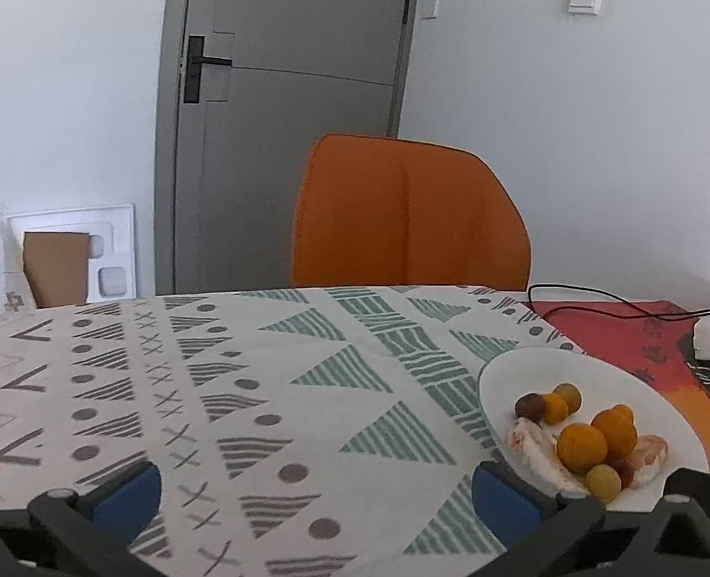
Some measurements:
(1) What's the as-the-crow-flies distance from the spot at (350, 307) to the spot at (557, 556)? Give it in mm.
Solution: They're about 451 mm apart.
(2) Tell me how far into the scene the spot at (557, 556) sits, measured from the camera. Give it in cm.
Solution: Close to 6.6 cm.
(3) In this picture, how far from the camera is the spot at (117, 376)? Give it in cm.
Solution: About 33.8 cm.
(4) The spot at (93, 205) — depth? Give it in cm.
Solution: 144.7 cm from the camera.
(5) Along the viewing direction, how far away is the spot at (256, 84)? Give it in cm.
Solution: Depth: 151.9 cm.
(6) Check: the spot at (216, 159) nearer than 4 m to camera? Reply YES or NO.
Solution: YES
